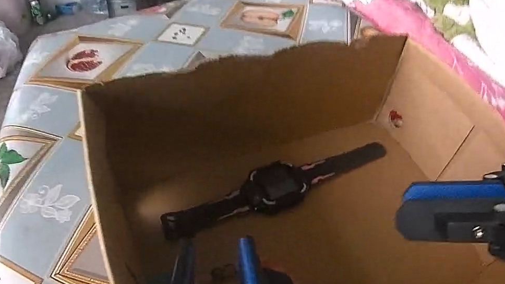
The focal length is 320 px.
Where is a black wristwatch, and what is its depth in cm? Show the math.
Position in the image: (277, 186)
Opposite edges: (265, 165), (281, 210)
Apparent span = √((281 - 265)² + (210 - 165)²) = 48 px
Real span ≈ 4.2 cm
Distance = focal length × real span / apparent span = 320 × 4.2 / 48 = 28.0 cm
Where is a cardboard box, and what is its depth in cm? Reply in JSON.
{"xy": [169, 141], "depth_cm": 25.6}
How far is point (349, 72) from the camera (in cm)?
26.6
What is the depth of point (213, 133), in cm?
26.7
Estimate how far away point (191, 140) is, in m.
0.27
